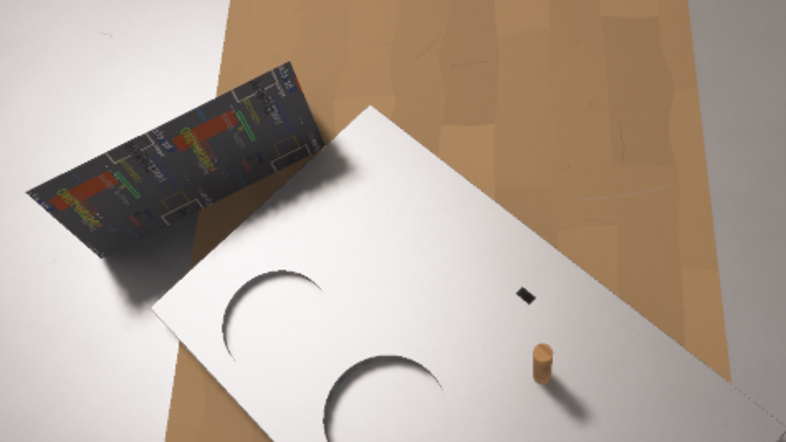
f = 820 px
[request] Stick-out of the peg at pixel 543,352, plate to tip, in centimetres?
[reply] 2.7
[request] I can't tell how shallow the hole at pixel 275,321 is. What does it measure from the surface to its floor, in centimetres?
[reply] 0.5
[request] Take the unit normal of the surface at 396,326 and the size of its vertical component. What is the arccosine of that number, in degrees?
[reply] 0
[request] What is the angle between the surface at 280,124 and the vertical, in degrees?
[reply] 0
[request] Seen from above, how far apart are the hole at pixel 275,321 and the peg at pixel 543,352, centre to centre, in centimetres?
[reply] 10.6
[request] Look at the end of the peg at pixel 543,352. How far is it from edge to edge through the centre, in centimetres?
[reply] 0.7
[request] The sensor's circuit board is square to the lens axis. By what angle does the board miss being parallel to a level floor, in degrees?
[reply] 29
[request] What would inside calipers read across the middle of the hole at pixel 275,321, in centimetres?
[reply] 4.5
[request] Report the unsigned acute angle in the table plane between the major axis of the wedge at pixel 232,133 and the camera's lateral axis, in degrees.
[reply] 25
